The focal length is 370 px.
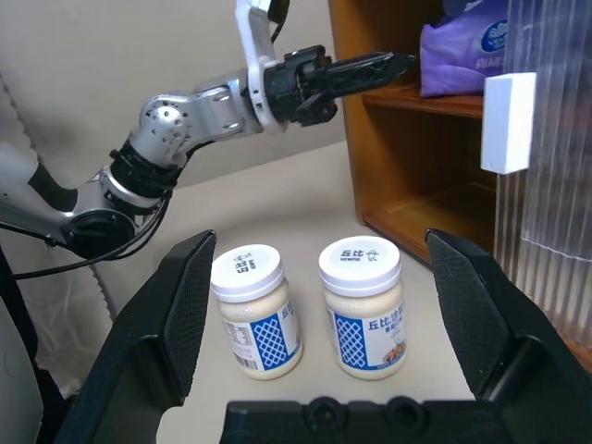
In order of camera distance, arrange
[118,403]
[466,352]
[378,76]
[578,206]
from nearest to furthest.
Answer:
[118,403] < [466,352] < [578,206] < [378,76]

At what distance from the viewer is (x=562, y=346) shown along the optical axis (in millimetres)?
64

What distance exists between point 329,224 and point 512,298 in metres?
0.400

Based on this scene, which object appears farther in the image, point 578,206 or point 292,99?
point 292,99

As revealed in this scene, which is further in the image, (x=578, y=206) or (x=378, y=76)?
(x=378, y=76)

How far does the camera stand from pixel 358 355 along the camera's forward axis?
249 millimetres

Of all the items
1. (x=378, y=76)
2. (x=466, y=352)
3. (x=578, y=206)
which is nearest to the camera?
(x=466, y=352)

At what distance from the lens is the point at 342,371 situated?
0.272 m

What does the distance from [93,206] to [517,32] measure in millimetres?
369

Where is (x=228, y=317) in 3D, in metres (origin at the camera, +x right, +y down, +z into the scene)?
(-0.043, 0.068, 0.255)

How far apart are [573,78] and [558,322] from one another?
0.152 m

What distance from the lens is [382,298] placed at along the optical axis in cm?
23.1

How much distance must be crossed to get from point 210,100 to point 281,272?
16.7 centimetres

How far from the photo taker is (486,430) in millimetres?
57

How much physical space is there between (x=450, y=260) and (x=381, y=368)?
0.184m

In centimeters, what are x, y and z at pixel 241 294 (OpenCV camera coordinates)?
(-3.2, 4.9, 24.4)

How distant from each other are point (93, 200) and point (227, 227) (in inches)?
7.60

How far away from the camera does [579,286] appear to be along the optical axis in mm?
214

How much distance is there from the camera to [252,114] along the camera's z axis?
32.5 centimetres

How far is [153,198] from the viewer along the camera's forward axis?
0.376 m

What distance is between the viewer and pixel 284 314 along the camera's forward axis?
0.864 ft

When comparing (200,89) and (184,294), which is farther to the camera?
(200,89)

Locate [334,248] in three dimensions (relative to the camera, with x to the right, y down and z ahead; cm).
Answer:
(3.1, 1.9, 25.9)
